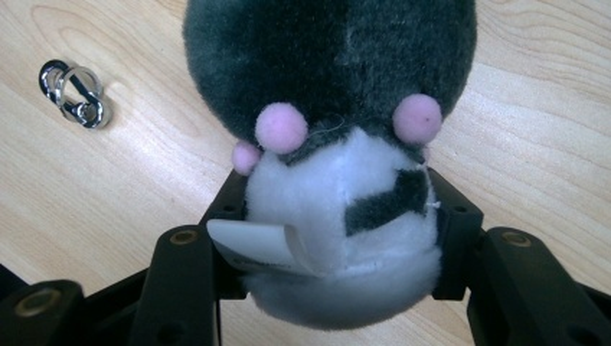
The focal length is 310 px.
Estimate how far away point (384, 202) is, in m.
0.07
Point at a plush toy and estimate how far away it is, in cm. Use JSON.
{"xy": [329, 77], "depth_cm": 6.8}
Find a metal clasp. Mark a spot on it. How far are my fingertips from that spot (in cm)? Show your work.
Where the fingertips would meet: at (329, 191), depth ≈ 11.2 cm
Metal clasp: at (88, 113), depth ≈ 17.3 cm
Ahead = object depth - fingertip depth = 17.3 - 11.2 = 6.1 cm
Right of the fingertips ≈ -12.9 cm
Down from the fingertips ≈ -4.0 cm
Total distance = √(ahead² + right² + down²) = √(6.1² + (-12.9)² + (-4.0)²) = 14.8 cm
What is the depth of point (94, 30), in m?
0.18
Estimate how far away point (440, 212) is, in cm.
8.0
